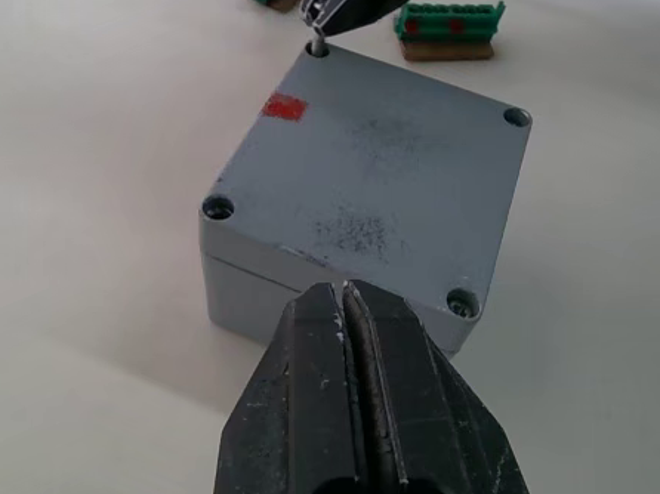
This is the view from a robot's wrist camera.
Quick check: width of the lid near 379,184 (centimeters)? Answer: roughly 6.5 cm
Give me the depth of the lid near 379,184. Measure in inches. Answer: Close to 5.4 in.
